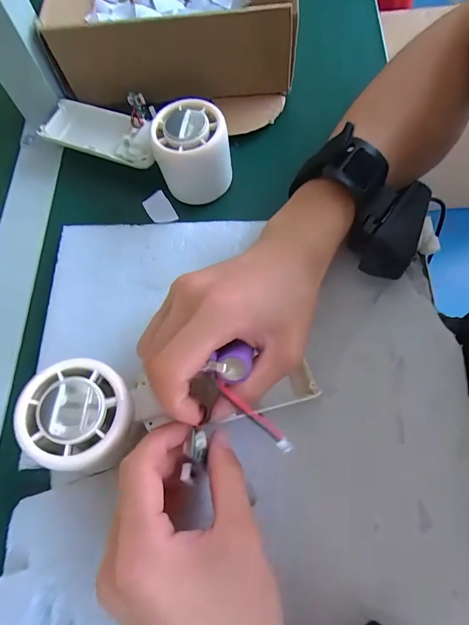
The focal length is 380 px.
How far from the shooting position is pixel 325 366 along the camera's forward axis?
24.5 cm

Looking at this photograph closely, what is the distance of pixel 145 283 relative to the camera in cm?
27.7

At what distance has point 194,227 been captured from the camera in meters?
0.288

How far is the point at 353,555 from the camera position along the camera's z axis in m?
0.211

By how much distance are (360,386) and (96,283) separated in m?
0.200

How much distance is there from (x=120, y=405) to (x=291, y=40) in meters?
0.297

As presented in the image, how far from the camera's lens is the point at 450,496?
21.6 cm

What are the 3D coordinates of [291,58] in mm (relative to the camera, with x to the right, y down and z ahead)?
(46, -206, 306)

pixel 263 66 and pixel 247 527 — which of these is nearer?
pixel 247 527

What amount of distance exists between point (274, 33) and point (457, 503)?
1.128 ft

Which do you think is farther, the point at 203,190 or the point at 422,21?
the point at 422,21

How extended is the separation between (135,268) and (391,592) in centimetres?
25.6

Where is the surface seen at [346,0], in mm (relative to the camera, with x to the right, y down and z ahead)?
(153, -427, 516)

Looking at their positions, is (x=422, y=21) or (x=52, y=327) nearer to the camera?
(x=52, y=327)

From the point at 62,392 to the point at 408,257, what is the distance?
21.6 cm

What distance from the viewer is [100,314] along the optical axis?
0.271m

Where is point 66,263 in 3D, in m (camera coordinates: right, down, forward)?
(-0.128, -0.037, 0.285)

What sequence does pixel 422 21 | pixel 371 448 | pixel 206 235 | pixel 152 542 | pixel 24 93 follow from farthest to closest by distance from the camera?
1. pixel 422 21
2. pixel 24 93
3. pixel 206 235
4. pixel 371 448
5. pixel 152 542

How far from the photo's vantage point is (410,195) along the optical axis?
0.252 m

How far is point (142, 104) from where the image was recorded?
318 mm

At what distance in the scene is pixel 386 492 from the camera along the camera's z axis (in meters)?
0.219

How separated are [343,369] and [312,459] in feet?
0.194

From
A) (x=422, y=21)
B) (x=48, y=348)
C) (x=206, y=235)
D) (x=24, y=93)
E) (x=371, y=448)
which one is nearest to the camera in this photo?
(x=371, y=448)
